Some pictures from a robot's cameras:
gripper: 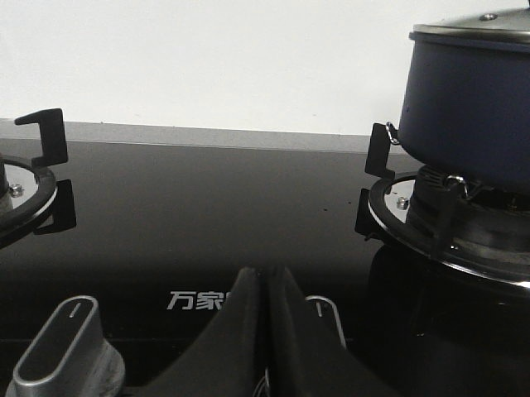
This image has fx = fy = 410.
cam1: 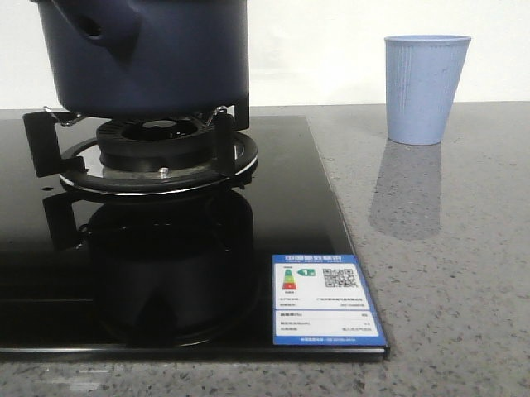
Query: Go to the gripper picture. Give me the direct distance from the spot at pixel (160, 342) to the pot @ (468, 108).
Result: around 22.3 centimetres
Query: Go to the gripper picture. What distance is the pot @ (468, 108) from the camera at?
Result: around 25.4 centimetres
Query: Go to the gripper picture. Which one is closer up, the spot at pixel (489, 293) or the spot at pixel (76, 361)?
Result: the spot at pixel (76, 361)
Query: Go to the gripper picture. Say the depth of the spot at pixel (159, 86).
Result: around 53.8 centimetres
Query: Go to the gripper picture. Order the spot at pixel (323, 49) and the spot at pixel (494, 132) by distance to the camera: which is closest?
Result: the spot at pixel (494, 132)
